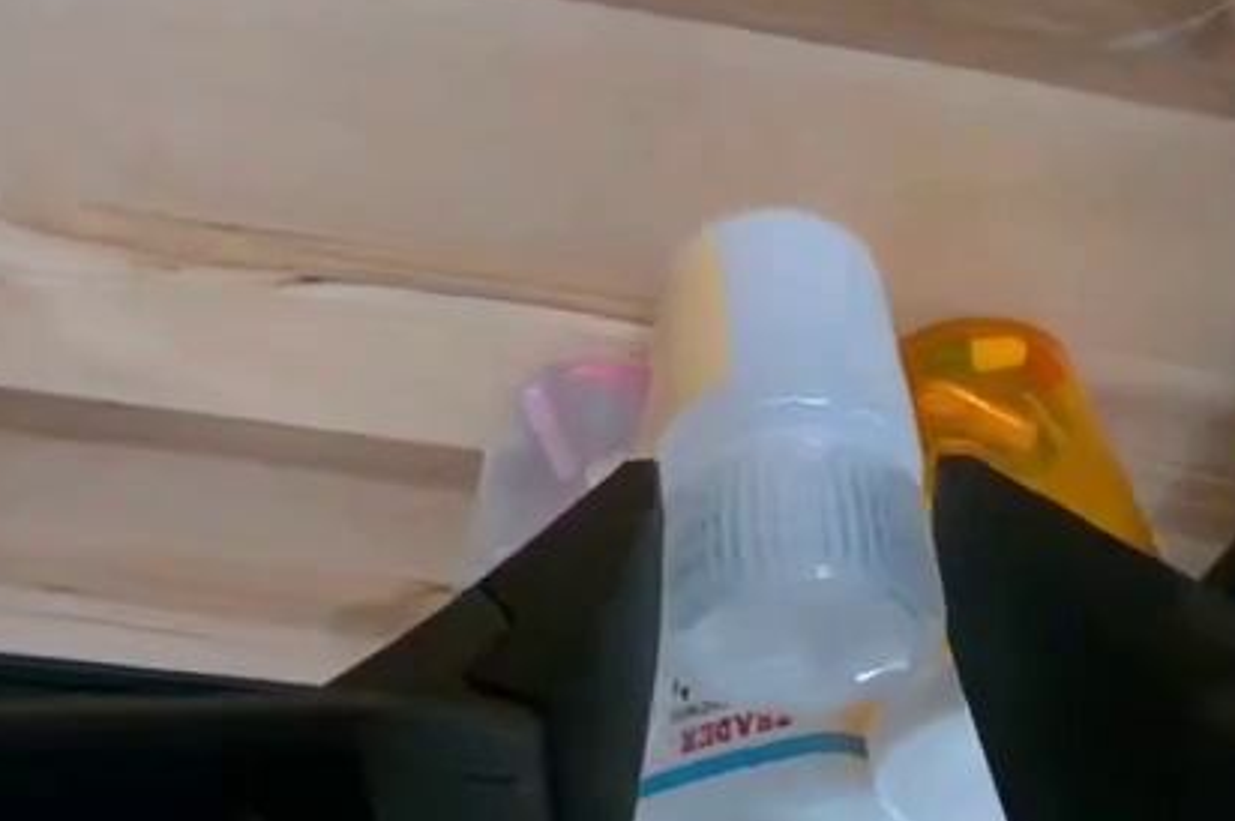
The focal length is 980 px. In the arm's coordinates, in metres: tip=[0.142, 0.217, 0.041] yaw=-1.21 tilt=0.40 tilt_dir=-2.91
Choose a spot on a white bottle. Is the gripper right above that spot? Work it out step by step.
White bottle: at (774, 495)
Going straight down, the gripper lands at: (817, 492)
Error right in the picture: about -0.005 m
Error up in the picture: about 0.004 m
Picture right, in the arm's axes = (cos(yaw), sin(yaw)) = (cos(-1.21), sin(-1.21)) = (0.353, -0.936)
Picture up, in the arm's axes = (-sin(yaw), cos(yaw)) = (0.936, 0.353)
Move = error right * picture right + error up * picture up = -0.005 * (0.353, -0.936) + 0.004 * (0.936, 0.353) = (0.002, 0.006) m
Target = tip + move = (0.142, 0.217) + (0.002, 0.006) = (0.144, 0.223) m
Length of the move = sqrt(0.002^2 + 0.006^2) = 0.006 m
Lined up (within 0.02 m)? 0.006 < 0.02, so yes
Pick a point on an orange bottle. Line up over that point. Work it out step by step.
Orange bottle: at (1017, 403)
Going straight down, the gripper lands at: (817, 492)
Error right in the picture: about 0.032 m
Error up in the picture: about -0.020 m (measured in the arm's xy plane; from this camera angle, the point appears above the landing spot)
Picture right, in the arm's axes = (cos(yaw), sin(yaw)) = (cos(-1.21), sin(-1.21)) = (0.353, -0.936)
Picture up, in the arm's axes = (-sin(yaw), cos(yaw)) = (0.936, 0.353)
Move = error right * picture right + error up * picture up = 0.032 * (0.353, -0.936) + (-0.020) * (0.936, 0.353) = (-0.007, -0.037) m
Target = tip + move = (0.142, 0.217) + (-0.007, -0.037) = (0.135, 0.180) m
Length of the move = sqrt((-0.007)^2 + (-0.037)^2) = 0.038 m
Already lined up (within 0.02 m)? 0.038 >= 0.02, so no
